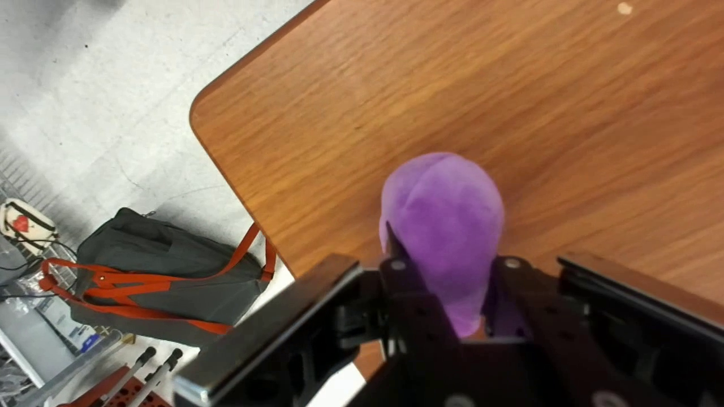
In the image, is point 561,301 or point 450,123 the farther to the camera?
point 450,123

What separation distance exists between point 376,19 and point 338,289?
4.99 inches

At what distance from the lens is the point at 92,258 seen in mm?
1086

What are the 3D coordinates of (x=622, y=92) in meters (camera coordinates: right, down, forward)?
(0.110, -0.048, 0.177)

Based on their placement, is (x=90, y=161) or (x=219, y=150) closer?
(x=219, y=150)

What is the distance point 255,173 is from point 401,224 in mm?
98

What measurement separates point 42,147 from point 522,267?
1.43 m

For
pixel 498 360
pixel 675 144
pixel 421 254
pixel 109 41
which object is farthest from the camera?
pixel 109 41

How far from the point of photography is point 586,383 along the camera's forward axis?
0.244 feet

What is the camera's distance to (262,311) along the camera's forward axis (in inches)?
4.11

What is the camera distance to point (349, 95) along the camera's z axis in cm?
19.4

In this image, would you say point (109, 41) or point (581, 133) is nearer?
point (581, 133)

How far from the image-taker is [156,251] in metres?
1.07

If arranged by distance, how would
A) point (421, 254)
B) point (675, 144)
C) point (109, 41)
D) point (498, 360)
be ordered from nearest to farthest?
point (498, 360)
point (421, 254)
point (675, 144)
point (109, 41)

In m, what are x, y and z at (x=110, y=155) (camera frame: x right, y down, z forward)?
(-0.706, -0.138, 1.153)

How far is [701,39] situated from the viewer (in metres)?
0.17

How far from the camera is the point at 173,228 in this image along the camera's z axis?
113.1cm

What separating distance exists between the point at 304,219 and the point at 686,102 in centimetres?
17.8

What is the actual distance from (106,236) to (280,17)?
2.333ft

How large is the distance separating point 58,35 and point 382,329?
1.35m

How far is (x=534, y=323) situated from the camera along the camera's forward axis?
0.10 m

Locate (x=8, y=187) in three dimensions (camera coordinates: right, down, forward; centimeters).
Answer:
(-104.8, -5.3, 122.3)

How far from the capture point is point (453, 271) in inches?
5.49
